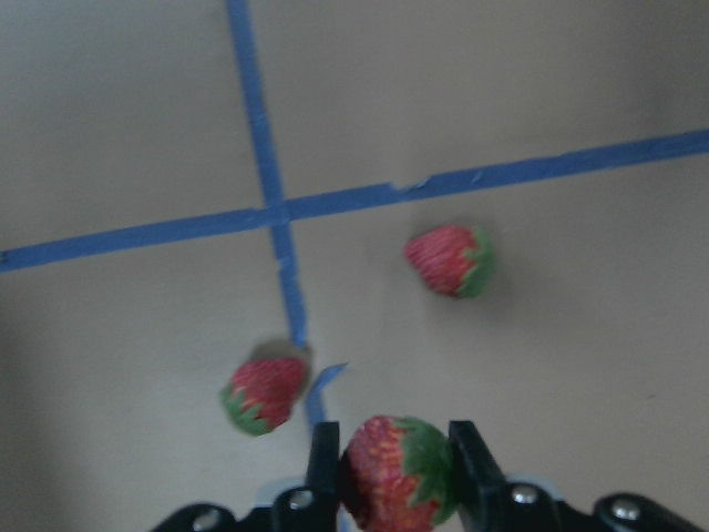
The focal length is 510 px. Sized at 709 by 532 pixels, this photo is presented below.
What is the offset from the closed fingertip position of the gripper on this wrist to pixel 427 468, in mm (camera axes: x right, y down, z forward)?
(6, -5, -26)

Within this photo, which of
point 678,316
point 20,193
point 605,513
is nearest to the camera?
point 605,513

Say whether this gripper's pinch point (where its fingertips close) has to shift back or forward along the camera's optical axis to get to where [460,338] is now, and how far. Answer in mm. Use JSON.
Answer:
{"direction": "forward", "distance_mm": 62}

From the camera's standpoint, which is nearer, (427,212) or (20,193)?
(427,212)

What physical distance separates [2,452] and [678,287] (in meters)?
0.324

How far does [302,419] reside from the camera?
23.4cm

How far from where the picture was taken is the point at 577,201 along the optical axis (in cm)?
21.2

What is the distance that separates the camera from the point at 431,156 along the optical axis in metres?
0.216

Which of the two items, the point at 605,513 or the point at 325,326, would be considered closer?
the point at 605,513

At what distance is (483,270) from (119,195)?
166 millimetres

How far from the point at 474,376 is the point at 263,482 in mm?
109

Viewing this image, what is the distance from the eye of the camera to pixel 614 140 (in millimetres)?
208

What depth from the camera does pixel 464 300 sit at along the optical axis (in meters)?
0.220

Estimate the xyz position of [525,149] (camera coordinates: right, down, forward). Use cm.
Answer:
(7.0, -4.9, 21.2)

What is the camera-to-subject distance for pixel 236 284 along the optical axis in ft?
0.759

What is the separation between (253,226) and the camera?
0.749ft

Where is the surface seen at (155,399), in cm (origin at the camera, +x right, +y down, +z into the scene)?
(-9.4, 6.2, 24.2)

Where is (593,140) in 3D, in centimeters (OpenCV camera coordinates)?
(9.7, -5.2, 20.9)

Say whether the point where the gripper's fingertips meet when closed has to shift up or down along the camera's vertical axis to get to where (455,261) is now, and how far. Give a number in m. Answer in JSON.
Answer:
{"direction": "up", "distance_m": 0.061}

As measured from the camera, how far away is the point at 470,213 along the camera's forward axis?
0.217 m

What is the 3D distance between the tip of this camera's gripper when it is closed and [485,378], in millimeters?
78

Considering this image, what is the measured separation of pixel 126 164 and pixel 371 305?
12.7cm

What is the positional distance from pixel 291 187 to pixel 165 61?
78 mm

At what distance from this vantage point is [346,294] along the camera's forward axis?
0.226 meters

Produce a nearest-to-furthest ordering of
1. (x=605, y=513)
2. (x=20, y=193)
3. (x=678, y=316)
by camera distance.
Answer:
(x=605, y=513), (x=678, y=316), (x=20, y=193)

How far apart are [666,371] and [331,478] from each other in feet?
0.543

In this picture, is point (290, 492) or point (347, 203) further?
point (347, 203)
